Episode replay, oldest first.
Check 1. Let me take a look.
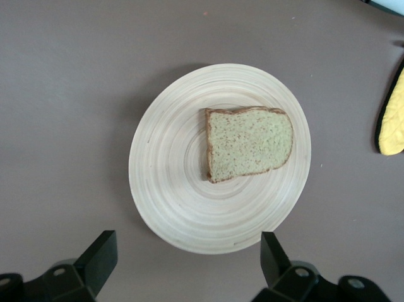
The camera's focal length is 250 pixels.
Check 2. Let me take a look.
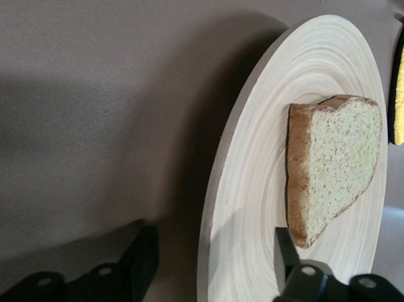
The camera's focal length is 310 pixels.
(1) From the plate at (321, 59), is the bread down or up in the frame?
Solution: down
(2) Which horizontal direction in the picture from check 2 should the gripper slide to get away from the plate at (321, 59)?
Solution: left
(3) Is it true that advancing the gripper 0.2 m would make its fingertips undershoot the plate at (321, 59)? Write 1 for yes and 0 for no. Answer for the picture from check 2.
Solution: 0
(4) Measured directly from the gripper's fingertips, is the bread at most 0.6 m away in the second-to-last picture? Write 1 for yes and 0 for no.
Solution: 1
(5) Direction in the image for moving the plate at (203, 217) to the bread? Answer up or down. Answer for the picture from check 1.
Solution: up
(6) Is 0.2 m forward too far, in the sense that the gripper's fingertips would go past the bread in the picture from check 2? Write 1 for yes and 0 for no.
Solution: 1
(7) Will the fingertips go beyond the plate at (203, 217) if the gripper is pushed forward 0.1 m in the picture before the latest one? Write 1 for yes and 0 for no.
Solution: 0
